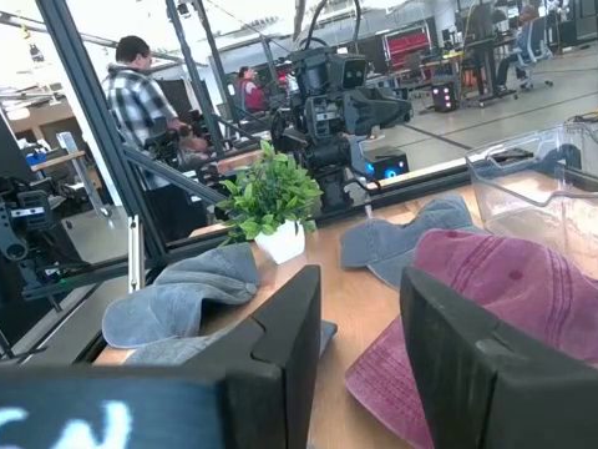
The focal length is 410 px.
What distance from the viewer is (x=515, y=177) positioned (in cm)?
68.8

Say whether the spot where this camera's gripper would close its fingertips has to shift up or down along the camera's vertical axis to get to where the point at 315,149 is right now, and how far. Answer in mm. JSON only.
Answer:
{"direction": "up", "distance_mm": 152}

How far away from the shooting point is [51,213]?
2.542 ft

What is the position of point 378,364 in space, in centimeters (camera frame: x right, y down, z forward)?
(6.1, 10.8, 31.0)

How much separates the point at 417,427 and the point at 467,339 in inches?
9.20

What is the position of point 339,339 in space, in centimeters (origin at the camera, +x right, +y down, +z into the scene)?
(4.2, 11.8, 41.3)

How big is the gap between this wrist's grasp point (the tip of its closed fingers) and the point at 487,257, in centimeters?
25.2

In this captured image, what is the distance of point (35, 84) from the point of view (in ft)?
13.80

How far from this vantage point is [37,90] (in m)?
4.21

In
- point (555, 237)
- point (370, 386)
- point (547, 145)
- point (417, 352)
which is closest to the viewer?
point (417, 352)

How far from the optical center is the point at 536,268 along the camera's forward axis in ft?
0.98

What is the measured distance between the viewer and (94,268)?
859mm

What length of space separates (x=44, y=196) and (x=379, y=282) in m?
0.64

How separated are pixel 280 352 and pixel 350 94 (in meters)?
0.58

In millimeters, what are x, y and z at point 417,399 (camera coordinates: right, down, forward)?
(83, 121, 275)

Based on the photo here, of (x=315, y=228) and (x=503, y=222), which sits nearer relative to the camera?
(x=503, y=222)

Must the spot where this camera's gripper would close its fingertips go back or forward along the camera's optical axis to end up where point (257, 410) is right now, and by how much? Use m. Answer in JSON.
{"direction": "back", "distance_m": 0.067}

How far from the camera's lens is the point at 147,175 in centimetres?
76.8

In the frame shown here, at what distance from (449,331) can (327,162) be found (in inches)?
26.49

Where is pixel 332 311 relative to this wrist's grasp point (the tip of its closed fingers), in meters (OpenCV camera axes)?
(0.021, 0.082, 0.362)

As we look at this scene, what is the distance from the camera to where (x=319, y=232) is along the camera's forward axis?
72.1 centimetres

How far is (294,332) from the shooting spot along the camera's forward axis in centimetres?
6.9

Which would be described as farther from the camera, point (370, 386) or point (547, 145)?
point (547, 145)

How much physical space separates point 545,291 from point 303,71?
0.49 m

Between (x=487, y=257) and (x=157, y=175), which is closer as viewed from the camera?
(x=487, y=257)

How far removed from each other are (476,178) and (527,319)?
500mm

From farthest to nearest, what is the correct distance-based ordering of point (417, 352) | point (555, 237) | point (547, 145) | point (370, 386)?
point (547, 145), point (555, 237), point (370, 386), point (417, 352)
